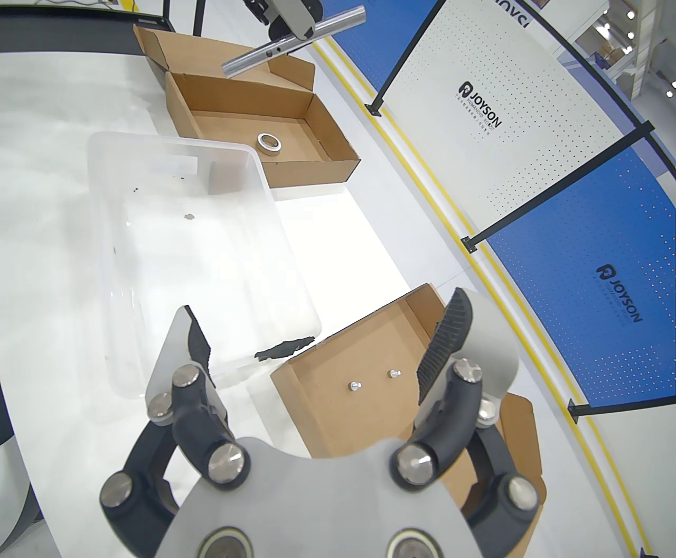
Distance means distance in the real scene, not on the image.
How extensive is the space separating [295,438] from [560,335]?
199.2 cm

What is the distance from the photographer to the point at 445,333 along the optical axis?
3.66 inches

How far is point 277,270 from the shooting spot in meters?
0.357

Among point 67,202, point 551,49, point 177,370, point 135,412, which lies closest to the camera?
point 177,370

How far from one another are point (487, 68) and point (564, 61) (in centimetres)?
41.8

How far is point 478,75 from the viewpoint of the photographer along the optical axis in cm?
146.5

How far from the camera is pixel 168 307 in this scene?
31.8 centimetres

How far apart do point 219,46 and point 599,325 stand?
7.248ft

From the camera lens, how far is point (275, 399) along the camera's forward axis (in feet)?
1.077

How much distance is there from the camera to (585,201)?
4.181 ft

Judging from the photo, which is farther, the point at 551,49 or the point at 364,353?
the point at 551,49

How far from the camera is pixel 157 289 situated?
0.320 meters

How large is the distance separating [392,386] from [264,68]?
83.1cm

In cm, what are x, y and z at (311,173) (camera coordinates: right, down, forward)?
(-3.1, -21.5, 50.8)

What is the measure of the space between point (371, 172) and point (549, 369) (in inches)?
70.80

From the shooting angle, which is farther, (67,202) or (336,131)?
(336,131)

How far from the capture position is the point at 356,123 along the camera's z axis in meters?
1.941

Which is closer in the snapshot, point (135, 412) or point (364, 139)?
point (135, 412)

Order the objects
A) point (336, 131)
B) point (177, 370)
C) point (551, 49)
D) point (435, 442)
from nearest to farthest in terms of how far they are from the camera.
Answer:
point (435, 442)
point (177, 370)
point (336, 131)
point (551, 49)

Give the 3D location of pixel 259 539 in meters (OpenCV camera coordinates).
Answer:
(-0.013, 0.049, 0.046)

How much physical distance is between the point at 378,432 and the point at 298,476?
368mm

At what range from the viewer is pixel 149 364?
11.26 inches

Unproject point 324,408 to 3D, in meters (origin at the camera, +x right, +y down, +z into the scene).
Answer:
(-0.004, 0.175, 0.349)
